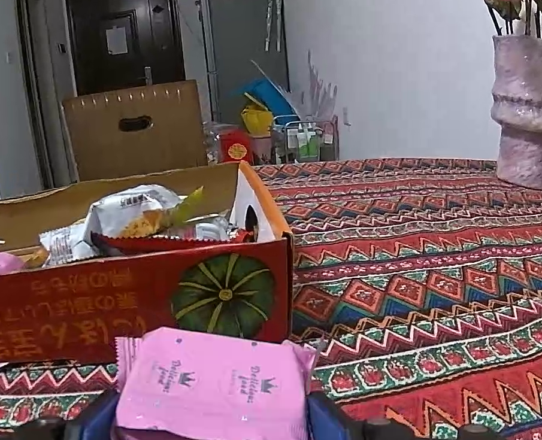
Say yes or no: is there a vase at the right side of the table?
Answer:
Yes, there is a vase.
From where this photo was taken, how far away is the point at (448, 142) (inches)?
Answer:
That's 45.4 inches.
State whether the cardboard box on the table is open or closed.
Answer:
The cardboard box is open.
Can you tell how far the pink snack packet at (214, 390) is from the camera (inches)?
Answer:
I'd estimate 4.9 inches.
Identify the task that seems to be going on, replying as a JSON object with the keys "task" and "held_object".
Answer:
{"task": "moving packets into or out of a box", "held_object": "pink packet"}
